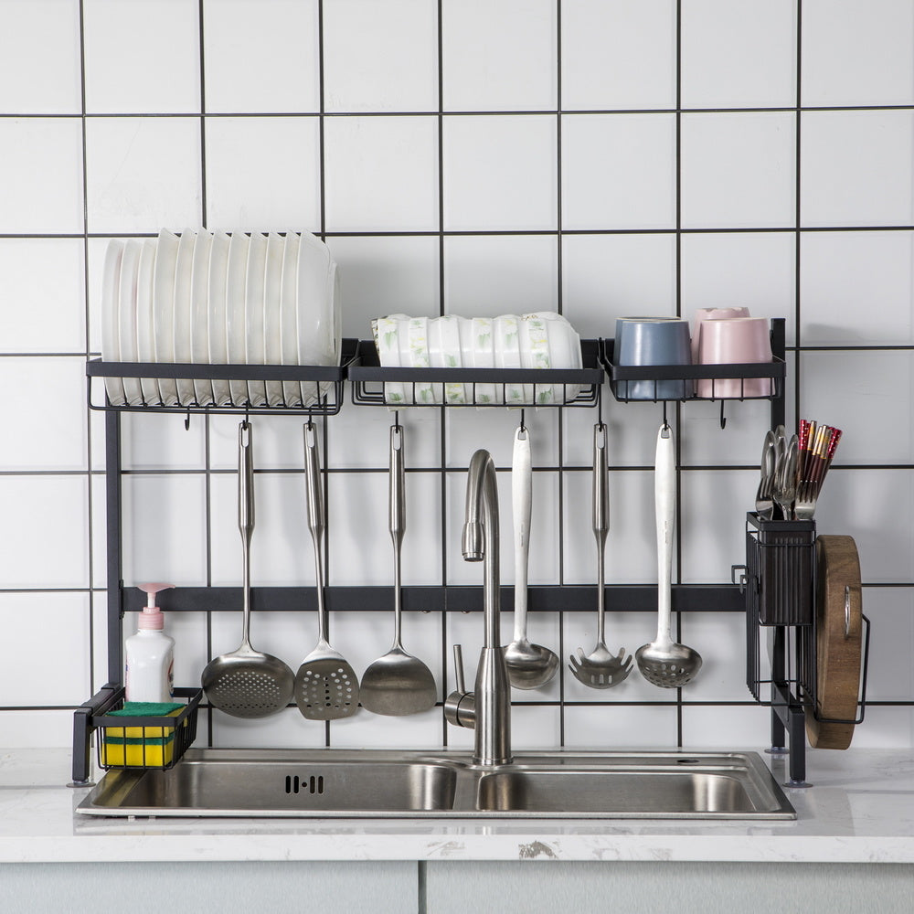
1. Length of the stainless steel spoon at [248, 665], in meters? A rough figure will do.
My estimate is 0.4 m.
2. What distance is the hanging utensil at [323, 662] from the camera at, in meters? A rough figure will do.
Around 1.8 m.
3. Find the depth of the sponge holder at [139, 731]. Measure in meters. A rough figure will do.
Around 1.7 m.
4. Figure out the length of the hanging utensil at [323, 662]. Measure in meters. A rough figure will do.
It comes to about 0.4 m.
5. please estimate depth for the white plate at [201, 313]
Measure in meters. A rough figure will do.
Roughly 1.6 m from the viewpoint.
